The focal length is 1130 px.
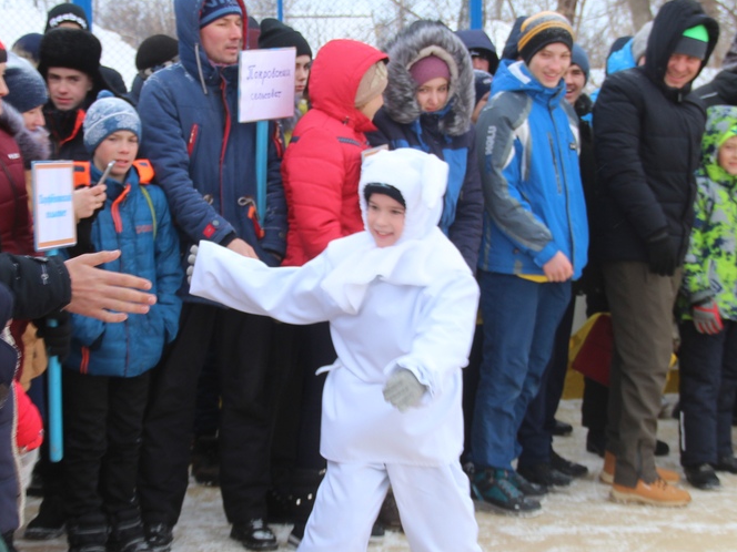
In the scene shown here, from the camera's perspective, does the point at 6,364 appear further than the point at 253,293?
No

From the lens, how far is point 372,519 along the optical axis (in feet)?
11.3

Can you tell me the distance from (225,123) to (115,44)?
2.61m

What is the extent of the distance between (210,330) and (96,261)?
1.68 metres

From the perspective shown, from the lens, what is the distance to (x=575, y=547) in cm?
467

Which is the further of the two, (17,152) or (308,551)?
(17,152)

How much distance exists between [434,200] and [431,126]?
1.61 meters

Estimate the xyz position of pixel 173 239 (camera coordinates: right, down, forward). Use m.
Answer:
(-0.77, -0.14, 4.44)

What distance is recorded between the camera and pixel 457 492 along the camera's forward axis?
134 inches

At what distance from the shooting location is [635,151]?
5385mm

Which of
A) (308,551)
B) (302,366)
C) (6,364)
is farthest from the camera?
(302,366)

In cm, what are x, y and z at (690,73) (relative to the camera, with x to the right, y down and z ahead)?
(153, -96, 548)

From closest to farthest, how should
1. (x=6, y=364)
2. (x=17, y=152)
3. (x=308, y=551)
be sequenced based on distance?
(x=6, y=364), (x=308, y=551), (x=17, y=152)

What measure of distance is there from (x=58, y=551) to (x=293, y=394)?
3.93ft

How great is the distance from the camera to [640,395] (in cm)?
538

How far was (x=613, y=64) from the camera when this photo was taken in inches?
326

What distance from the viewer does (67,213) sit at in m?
3.48

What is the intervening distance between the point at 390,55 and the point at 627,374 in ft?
6.19

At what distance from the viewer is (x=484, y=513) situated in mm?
5139

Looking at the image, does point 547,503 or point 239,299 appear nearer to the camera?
point 239,299

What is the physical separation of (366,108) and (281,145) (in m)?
0.47

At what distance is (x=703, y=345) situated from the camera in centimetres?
576

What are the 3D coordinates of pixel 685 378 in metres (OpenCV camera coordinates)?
(1.61, 0.53, 5.82)
